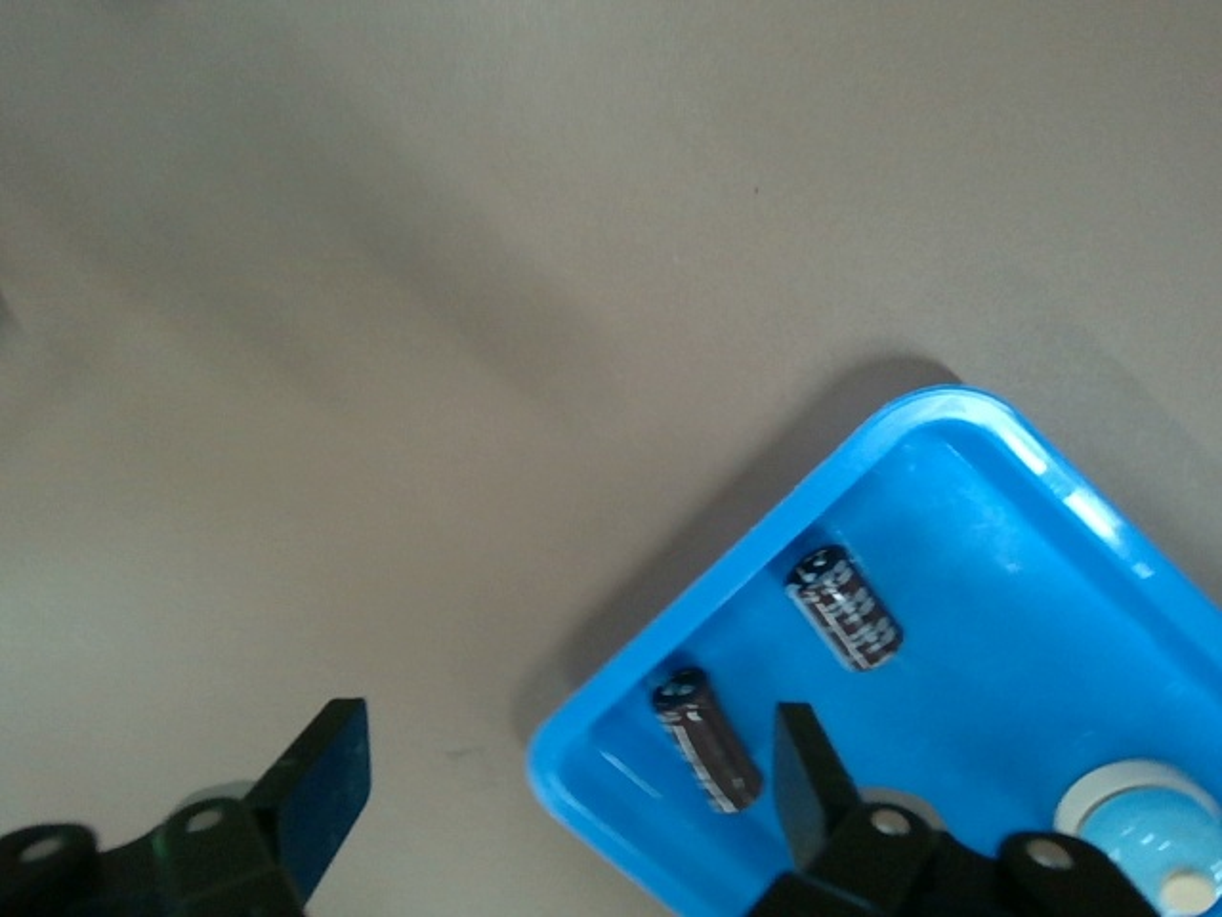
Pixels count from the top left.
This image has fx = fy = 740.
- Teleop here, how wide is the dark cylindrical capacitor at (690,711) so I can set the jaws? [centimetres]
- 2.4 cm
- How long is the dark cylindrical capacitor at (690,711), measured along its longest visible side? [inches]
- 2.6 in
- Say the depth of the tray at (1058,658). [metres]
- 0.323 m
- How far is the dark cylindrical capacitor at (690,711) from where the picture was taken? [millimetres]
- 319 mm
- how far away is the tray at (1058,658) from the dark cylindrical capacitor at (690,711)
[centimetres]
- 16.4 cm
